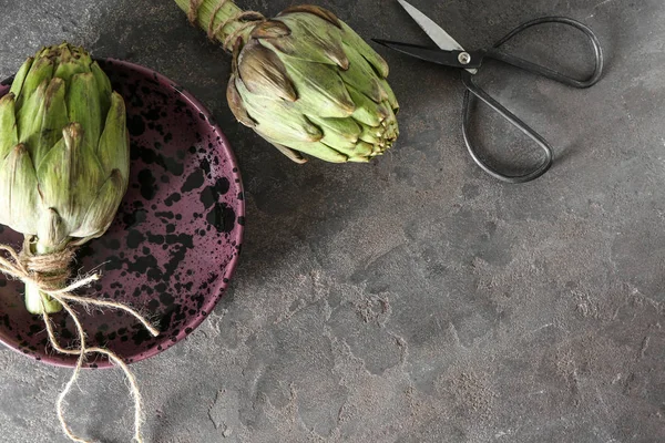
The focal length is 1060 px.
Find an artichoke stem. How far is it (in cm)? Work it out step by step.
Location: (39, 295)
Edges: (38, 241), (40, 315)
Span in pixels = sqrt((40 - 38)^2 + (315 - 241)^2) = 74 px
True span ≈ 4.7 cm
Distance from the camera = focal length * true span / span in pixels = 1060 * 4.7 / 74 = 67.3 cm
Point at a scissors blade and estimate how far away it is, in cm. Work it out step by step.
Location: (433, 54)
Edges: (371, 39), (480, 63)
Span in pixels = sqrt((480 - 371)^2 + (63 - 39)^2) = 112 px
True span ≈ 7.5 cm
Distance from the camera = focal length * true span / span in pixels = 1060 * 7.5 / 112 = 71.0 cm
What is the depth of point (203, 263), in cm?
72.1
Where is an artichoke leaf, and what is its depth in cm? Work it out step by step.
Location: (114, 140)
Edges: (115, 92), (124, 189)
Span in pixels = sqrt((124 - 115)^2 + (189 - 92)^2) = 97 px
True span ≈ 6.0 cm
Distance from the camera = focal length * true span / span in pixels = 1060 * 6.0 / 97 = 65.6 cm
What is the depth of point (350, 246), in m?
0.751
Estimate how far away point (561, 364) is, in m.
0.763
